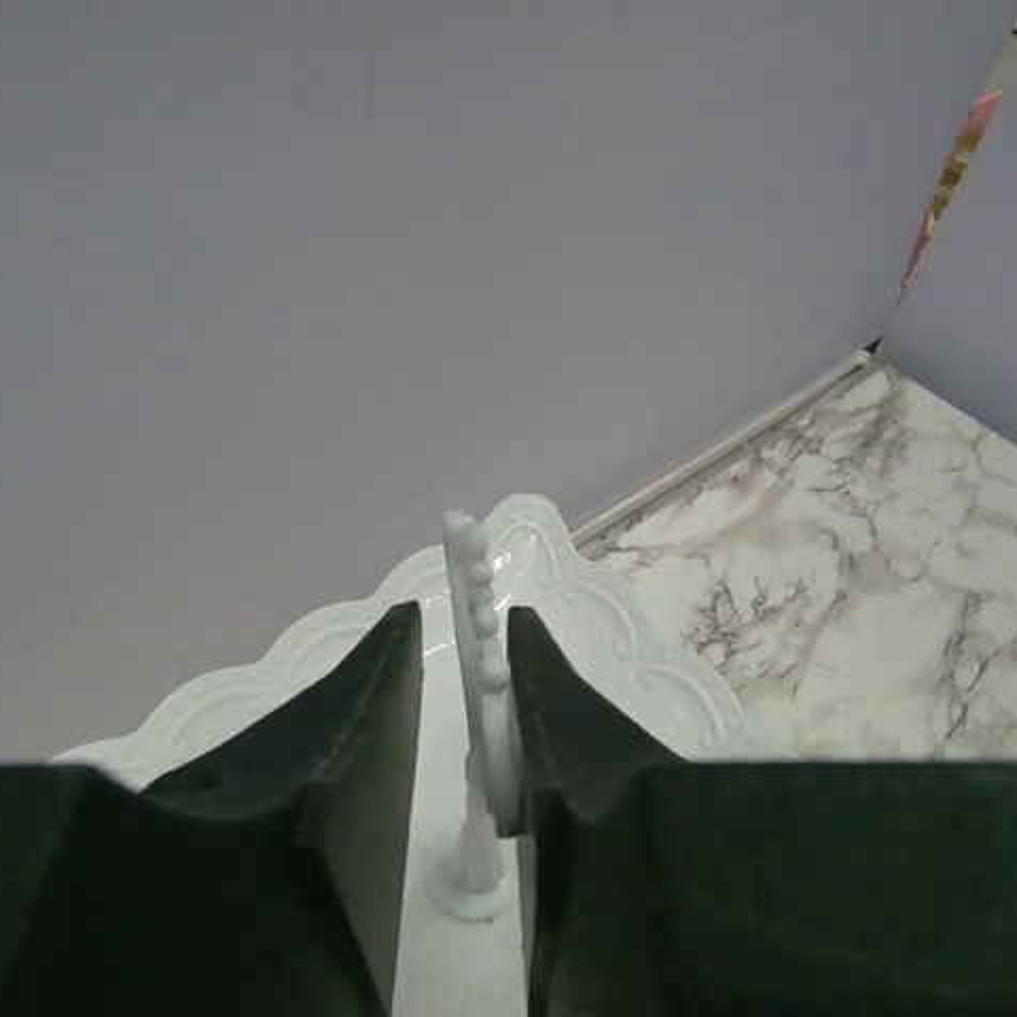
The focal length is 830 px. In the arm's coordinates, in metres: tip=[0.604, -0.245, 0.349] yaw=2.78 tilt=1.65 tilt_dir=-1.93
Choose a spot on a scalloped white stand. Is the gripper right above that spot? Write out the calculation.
Scalloped white stand: pixel (458, 965)
Where the gripper would land: (453, 792)
Gap right in the image: about 0.002 m
Gap up in the image: about -0.037 m
Image right, in the arm's axes = (cos(yaw), sin(yaw)) = (cos(2.78), sin(2.78)) = (-0.935, 0.354)
Image up, in the arm's axes = (-sin(yaw), cos(yaw)) = (-0.354, -0.935)
Move = gap right * image right + gap up * image up = 0.002 * (-0.935, 0.354) + (-0.037) * (-0.354, -0.935) = (0.011, 0.035) m
Goal = tip + move = (0.604, -0.245) + (0.011, 0.035) = (0.615, -0.210) m
Length of the move = sqrt(0.011^2 + 0.035^2) = 0.037 m
Lined up (within 0.02 m)? 0.037 >= 0.02, so no
